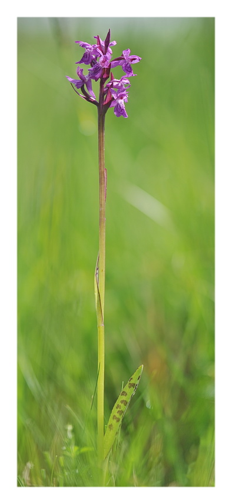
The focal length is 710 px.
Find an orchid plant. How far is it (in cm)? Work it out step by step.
Position in the image: (104, 103)
Opposite edges: (98, 35), (101, 465)
Span in pixels = sqrt((101 - 98)^2 + (465 - 35)^2) = 430 px
Actual span ≈ 26.6 cm
Depth = focal length * actual span / span in pixels = 710 * 26.6 / 430 = 43.9 cm
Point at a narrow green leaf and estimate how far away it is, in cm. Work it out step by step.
Position in the image: (120, 410)
Opposite edges: (103, 456), (140, 365)
Span in pixels = sqrt((140 - 103)^2 + (456 - 365)^2) = 98 px
Actual span ≈ 6.3 cm
Depth = focal length * actual span / span in pixels = 710 * 6.3 / 98 = 45.6 cm
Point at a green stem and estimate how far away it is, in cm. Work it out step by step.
Position in the image: (102, 280)
Opposite edges: (99, 103), (99, 463)
Span in pixels = 463 - 103 = 360 px
Actual span ≈ 22.1 cm
Depth = focal length * actual span / span in pixels = 710 * 22.1 / 360 = 43.6 cm
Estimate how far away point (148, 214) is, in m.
0.59
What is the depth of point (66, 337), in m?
0.55
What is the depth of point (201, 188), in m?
0.58
